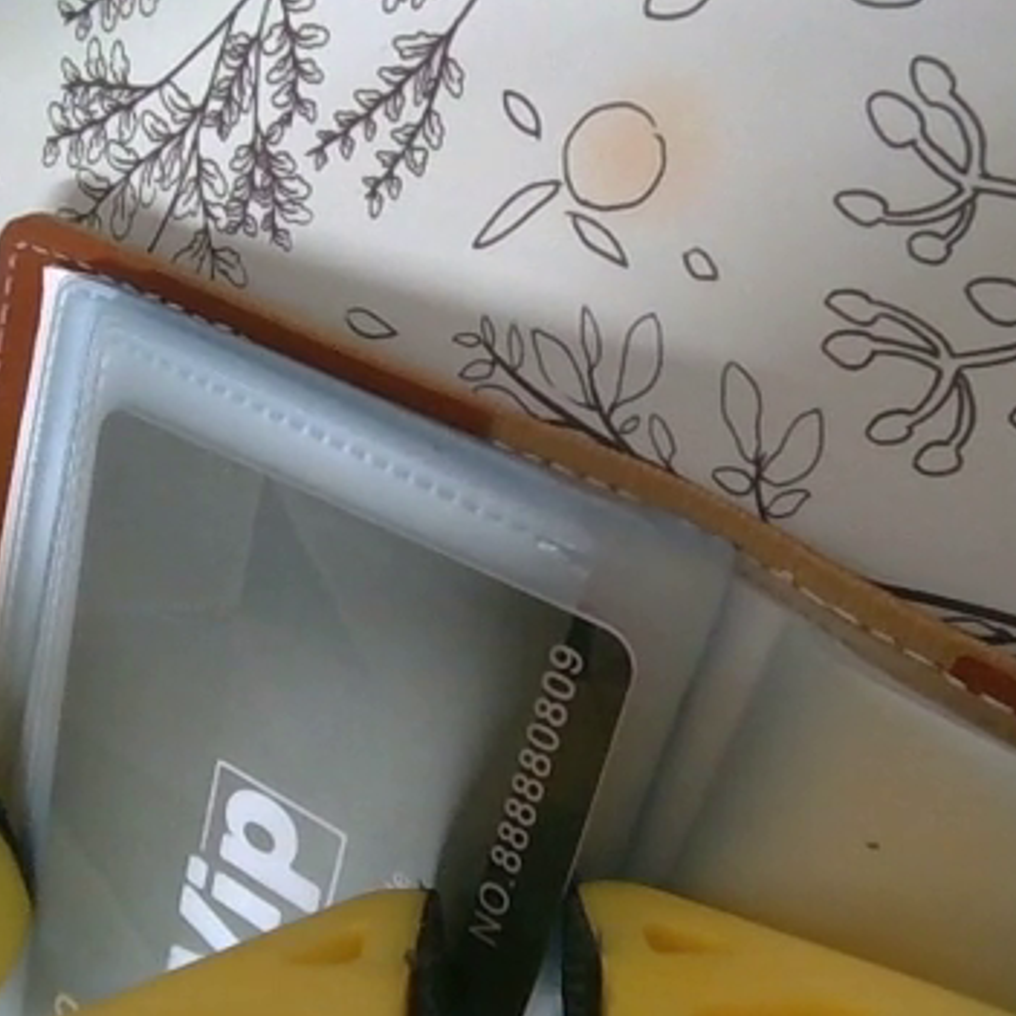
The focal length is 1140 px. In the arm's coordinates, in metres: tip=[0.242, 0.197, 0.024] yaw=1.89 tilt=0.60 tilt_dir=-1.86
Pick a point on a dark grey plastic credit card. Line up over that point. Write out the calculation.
Dark grey plastic credit card: pixel (395, 710)
Where the gripper would land: (503, 936)
Error right in the picture ≈ -0.010 m
Error up in the picture ≈ 0.018 m
Picture right, in the arm's axes = (cos(yaw), sin(yaw)) = (cos(1.89), sin(1.89)) = (-0.314, 0.949)
Picture up, in the arm's axes = (-sin(yaw), cos(yaw)) = (-0.949, -0.314)
Move = error right × picture right + error up × picture up = -0.010 × (-0.314, 0.949) + 0.018 × (-0.949, -0.314) = (-0.014, -0.015) m
Target = tip + move = (0.242, 0.197) + (-0.014, -0.015) = (0.228, 0.182) m
Length of the move = √((-0.014)² + (-0.015)²) = 0.021 m
Lined up before moving (within 0.02 m)? 0.021 ≥ 0.02, so no
